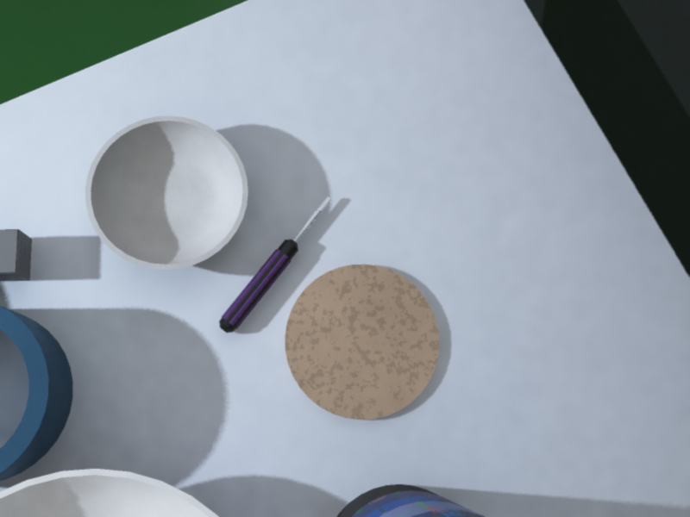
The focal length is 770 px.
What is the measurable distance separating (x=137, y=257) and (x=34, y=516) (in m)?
0.143

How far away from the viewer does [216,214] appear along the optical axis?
0.447 m

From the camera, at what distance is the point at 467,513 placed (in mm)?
306

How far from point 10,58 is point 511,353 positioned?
1.129 meters

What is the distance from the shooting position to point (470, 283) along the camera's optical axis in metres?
0.458

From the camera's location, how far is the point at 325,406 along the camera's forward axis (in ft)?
1.417

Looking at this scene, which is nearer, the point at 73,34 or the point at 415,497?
the point at 415,497

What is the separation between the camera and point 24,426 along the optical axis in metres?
0.373

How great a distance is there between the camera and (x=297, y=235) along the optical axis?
44.7 cm

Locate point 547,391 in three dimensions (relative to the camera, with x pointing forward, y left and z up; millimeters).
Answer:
(450, -119, -78)

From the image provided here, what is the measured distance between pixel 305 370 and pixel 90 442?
12.4 centimetres

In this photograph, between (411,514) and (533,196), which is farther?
(533,196)

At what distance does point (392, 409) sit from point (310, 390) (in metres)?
0.048

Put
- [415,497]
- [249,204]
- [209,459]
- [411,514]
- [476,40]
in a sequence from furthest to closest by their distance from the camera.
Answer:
[476,40]
[249,204]
[209,459]
[415,497]
[411,514]

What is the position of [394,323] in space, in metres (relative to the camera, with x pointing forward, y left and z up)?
(0.445, -0.029, -0.038)

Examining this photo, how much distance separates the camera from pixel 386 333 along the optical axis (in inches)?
17.46

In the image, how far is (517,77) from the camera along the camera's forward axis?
489mm

